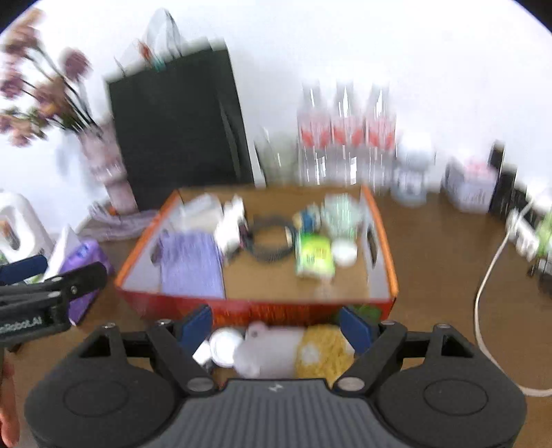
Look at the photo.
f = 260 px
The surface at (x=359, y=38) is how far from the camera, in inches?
13.0 in
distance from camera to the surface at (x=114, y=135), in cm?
44.1 cm
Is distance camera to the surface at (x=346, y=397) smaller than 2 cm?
No
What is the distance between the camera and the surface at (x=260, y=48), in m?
0.374 m
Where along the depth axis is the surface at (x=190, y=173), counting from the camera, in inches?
18.1 in
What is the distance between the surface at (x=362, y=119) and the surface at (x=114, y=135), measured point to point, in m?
0.514 m
